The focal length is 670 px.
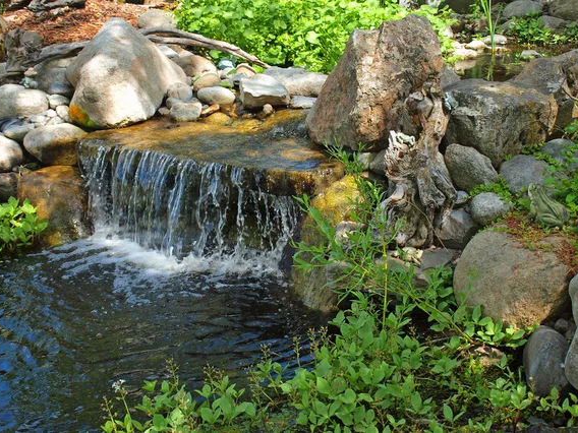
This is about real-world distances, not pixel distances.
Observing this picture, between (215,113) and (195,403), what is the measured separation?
496cm

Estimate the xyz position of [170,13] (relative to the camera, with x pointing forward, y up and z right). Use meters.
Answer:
(11.68, 3.54, -2.07)

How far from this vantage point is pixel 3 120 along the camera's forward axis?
27.7ft

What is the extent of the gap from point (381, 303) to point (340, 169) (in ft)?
5.41

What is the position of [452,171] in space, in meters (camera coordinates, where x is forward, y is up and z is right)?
(6.02, 0.41, 1.47)

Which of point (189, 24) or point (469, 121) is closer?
point (469, 121)

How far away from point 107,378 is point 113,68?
4.49 m

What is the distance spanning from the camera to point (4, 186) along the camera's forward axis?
7763mm

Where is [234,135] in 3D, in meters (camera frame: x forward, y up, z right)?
(7.77, 0.94, -0.63)

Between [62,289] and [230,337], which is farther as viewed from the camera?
[62,289]

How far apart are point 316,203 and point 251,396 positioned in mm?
2334

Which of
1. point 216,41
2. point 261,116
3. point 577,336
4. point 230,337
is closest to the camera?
point 577,336

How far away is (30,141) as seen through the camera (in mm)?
7950

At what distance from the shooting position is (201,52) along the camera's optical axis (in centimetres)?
1024

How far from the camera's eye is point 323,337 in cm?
433

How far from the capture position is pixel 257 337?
17.3ft

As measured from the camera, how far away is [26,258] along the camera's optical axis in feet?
22.8

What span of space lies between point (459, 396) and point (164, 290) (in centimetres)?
301

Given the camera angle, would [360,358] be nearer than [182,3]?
Yes

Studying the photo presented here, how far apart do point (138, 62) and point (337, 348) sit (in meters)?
5.45

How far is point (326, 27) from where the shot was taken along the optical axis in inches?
378

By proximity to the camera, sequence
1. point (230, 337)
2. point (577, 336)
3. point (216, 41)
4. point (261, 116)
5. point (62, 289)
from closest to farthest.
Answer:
point (577, 336) < point (230, 337) < point (62, 289) < point (261, 116) < point (216, 41)

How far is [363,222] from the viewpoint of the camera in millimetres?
5253
